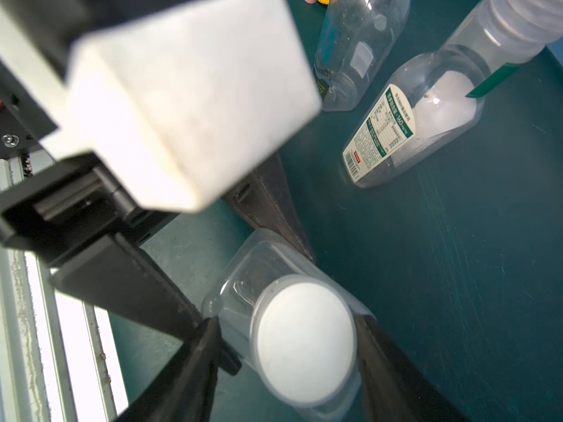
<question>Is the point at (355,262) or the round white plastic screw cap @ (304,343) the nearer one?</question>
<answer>The round white plastic screw cap @ (304,343) is the nearer one.</answer>
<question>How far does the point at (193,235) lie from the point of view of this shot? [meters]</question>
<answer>Approximately 0.26 meters.</answer>
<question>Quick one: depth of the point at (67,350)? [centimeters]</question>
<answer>Maybe 22 centimeters.</answer>
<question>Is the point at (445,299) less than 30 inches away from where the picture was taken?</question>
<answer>yep</answer>
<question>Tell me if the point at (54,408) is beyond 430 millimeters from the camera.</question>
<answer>nope</answer>
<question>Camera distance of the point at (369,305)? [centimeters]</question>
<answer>Depth: 26 centimeters.</answer>
